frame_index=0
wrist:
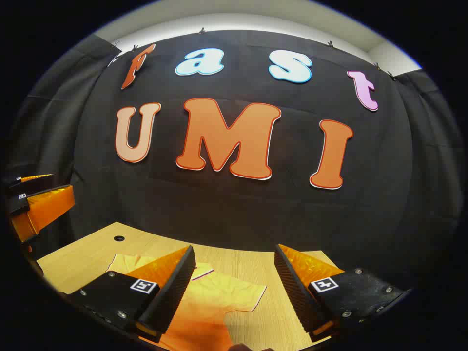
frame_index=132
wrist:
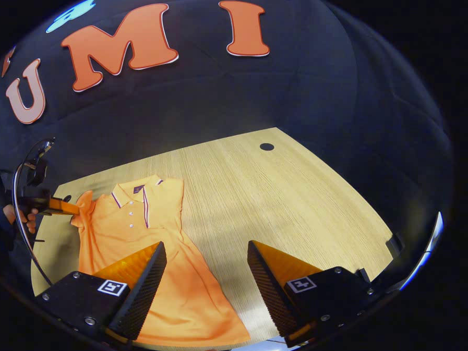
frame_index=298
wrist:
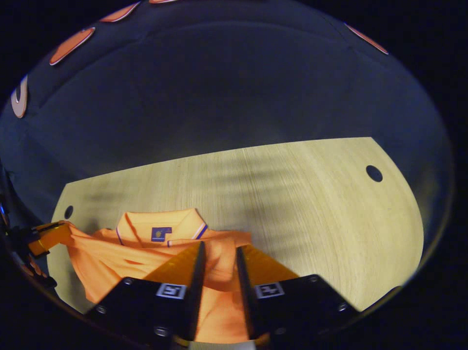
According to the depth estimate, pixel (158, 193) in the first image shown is 596 millimetres from the camera.
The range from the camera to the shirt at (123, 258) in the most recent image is 173 millimetres.
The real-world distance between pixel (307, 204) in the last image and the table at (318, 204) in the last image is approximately 22 millimetres.
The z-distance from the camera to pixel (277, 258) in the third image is 179 millimetres.
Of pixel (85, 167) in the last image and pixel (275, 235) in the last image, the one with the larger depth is pixel (85, 167) in the last image.
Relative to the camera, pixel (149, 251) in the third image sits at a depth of 180 millimetres.
